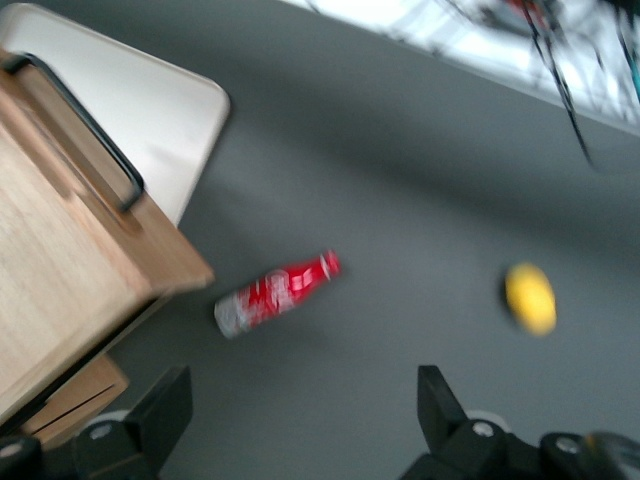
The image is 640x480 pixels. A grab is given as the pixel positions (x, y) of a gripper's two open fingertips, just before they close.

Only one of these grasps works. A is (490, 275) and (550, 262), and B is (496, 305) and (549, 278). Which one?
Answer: B

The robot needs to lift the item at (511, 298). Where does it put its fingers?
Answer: [[504, 315], [549, 281]]

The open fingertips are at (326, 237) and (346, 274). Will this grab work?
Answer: No

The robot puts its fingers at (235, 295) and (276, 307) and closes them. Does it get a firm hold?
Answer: No

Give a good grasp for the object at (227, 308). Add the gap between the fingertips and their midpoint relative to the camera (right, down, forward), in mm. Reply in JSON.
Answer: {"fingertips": [[268, 267], [290, 311]], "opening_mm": 72, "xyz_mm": [-67, 73, 577]}

